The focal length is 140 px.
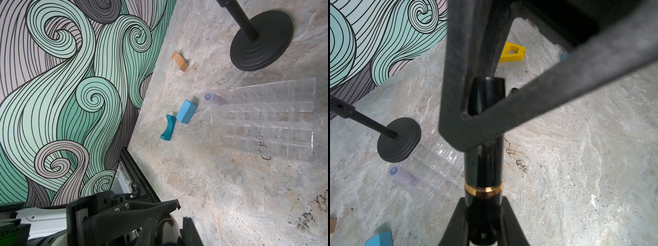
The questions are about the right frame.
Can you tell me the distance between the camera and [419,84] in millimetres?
422

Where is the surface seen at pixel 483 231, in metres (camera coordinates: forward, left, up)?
(0.066, 0.005, -0.049)

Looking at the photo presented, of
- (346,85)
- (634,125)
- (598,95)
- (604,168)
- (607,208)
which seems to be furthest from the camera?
(346,85)

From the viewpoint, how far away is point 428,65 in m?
0.460

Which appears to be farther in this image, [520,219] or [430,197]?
[430,197]

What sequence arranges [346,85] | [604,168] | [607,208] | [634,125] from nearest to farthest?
[607,208], [604,168], [634,125], [346,85]

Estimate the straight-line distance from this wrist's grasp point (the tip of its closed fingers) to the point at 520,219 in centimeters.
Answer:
18.5

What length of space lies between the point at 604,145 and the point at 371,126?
46.1cm

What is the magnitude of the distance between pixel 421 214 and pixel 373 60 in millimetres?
477

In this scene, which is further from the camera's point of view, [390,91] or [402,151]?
[390,91]

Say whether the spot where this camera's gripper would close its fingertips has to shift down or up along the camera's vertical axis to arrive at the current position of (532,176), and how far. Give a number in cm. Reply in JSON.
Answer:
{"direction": "down", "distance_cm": 4.4}

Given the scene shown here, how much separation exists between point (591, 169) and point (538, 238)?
14.8cm

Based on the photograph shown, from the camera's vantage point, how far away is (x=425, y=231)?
243mm

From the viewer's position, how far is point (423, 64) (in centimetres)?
46.7

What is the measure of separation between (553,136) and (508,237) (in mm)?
267

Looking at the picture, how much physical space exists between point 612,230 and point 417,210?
33.5cm

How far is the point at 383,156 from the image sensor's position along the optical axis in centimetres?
30.8

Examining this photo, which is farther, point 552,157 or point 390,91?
point 390,91

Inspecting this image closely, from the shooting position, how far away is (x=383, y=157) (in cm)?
30.7

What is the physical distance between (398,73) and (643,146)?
66.9cm

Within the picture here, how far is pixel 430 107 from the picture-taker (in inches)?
14.79

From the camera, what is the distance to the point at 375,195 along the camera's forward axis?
0.282 meters

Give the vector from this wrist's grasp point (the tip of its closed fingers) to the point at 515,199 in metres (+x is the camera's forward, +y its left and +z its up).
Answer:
(0.158, -0.046, -0.079)

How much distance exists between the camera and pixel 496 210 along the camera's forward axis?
0.224 feet

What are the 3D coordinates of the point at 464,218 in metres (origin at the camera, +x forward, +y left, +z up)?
(0.070, 0.015, -0.046)

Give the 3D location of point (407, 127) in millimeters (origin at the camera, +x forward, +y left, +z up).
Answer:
(333, 220, -10)

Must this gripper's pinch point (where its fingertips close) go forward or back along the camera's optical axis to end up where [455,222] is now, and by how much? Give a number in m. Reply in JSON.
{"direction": "back", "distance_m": 0.028}
